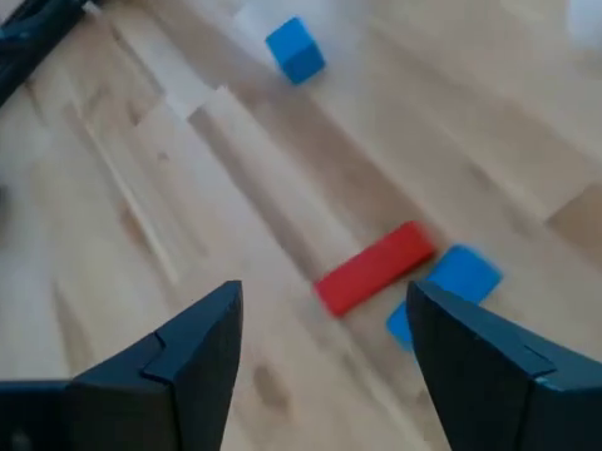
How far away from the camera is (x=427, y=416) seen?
0.770 ft

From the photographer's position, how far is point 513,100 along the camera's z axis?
0.259m

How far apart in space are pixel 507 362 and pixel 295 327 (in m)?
0.219

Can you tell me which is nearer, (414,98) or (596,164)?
(596,164)

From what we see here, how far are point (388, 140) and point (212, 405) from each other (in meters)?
0.239

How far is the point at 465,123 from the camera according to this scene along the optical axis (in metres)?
0.266

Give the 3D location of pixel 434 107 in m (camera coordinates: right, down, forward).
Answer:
(0.090, -0.080, 0.276)

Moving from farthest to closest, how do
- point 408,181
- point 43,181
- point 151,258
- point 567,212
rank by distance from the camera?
point 43,181 > point 151,258 > point 408,181 > point 567,212

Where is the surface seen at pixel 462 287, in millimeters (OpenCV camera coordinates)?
(86, 33, 220)

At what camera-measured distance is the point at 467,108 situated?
0.268 metres

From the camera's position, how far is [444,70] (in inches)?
11.00

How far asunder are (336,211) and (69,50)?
0.373m

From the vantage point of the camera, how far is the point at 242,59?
34.8 centimetres

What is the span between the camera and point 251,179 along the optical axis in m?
0.316

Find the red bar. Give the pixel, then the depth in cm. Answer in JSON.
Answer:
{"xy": [378, 266], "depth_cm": 25.1}

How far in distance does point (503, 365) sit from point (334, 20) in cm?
31.6

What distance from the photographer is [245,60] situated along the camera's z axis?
0.346 metres

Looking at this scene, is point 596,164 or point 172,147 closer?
point 596,164
